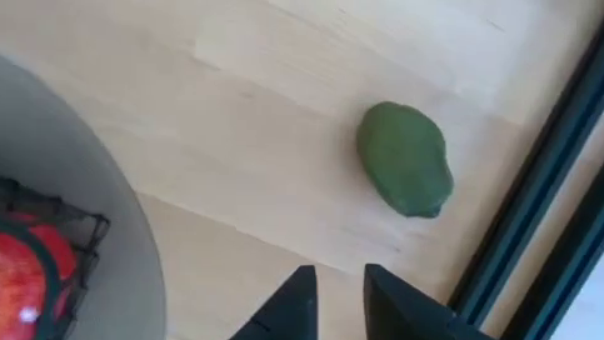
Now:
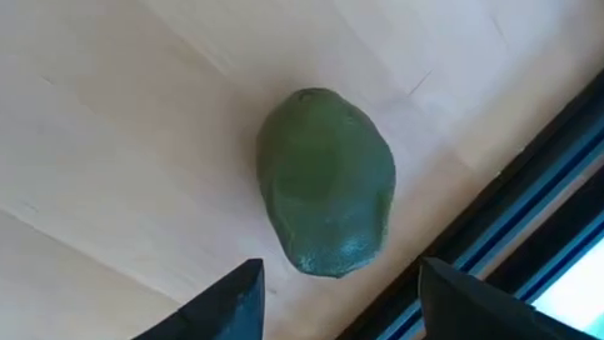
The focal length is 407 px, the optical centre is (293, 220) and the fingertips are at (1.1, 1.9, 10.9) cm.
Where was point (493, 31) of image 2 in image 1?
[494, 30]
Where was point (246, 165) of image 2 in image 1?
[353, 163]
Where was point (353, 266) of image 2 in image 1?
[438, 202]
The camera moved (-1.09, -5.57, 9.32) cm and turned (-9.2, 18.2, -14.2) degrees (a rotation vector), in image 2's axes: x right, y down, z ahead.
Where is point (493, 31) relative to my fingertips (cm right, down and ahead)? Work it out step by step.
Match in image 1: (494, 30)
Lens distortion: small
With the camera's turn undone = (494, 30) rotated by (9.2, -18.2, 14.2) degrees = (406, 12)
Shift in x = 406 - 493 = -87 px
Pixels from centre = 406 - 293 = 113 px
Depth = (focal length × move right - pixels from centre × move ahead) / shift = (407 × (-1.09) - 113 × 9.32) / (-87) = (-443.63 - 1053.16) / (-87) = -1496.79 / (-87) = 17.2 cm
Right of the camera = (x - centre x) × depth / focal length = (493 - 293) × 17.2 / 407 = 8.5 cm
Down from the camera = (y - centre y) × depth / focal length = (31 - 220) × 17.2 / 407 = -8.0 cm
Offset = (right, down, depth) - fingertips = (8.5, -8.0, 17.2) - (1.1, 1.9, 10.9) = (7.4, -9.9, 6.3) cm
Would the fingertips close on that exact spot? no
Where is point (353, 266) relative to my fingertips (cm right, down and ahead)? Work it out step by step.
Match in image 1: (438, 202)
Lens distortion: small
With the camera's turn undone = (438, 202) rotated by (9.2, -18.2, 14.2) degrees = (313, 158)
Shift in y = 158 - 266 = -108 px
Pixels from centre = 158 - 220 = -62 px
Depth = (focal length × move down - pixels from centre × move ahead) / shift = (407 × (-5.57) - (-62) × 9.32) / (-108) = (-2266.99 - (-577.84)) / (-108) = -1689.15 / (-108) = 15.6 cm
Right of the camera = (x - centre x) × depth / focal length = (353 - 293) × 15.6 / 407 = 2.3 cm
Down from the camera = (y - centre y) × depth / focal length = (266 - 220) × 15.6 / 407 = 1.8 cm
Offset = (right, down, depth) - fingertips = (2.3, 1.8, 15.6) - (1.1, 1.9, 10.9) = (1.2, -0.1, 4.7) cm
Would the fingertips close on that exact spot? no
